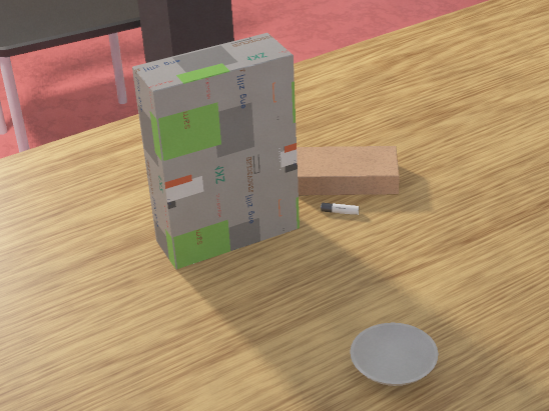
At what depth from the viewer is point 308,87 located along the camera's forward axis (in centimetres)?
143.8

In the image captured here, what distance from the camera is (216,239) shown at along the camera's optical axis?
1123 mm

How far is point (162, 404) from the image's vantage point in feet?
3.14

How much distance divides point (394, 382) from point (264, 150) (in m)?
0.29

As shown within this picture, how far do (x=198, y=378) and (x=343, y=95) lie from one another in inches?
22.14

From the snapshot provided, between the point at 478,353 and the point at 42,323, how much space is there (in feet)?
1.45

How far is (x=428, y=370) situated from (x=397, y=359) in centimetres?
4.3

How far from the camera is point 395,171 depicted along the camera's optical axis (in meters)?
1.21

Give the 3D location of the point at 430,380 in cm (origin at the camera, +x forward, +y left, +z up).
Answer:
(96.7, -14.8, -16.6)

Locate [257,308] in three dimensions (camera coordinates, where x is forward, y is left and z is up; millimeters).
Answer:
(1062, 17, -107)

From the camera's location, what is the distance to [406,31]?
5.150ft

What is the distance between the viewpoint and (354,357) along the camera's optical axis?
970 mm

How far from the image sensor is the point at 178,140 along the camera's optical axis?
103.3 centimetres

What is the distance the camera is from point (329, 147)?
4.126 ft

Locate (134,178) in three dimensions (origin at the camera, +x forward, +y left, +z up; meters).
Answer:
(1.269, 0.172, 0.033)

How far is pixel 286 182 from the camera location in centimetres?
112.5
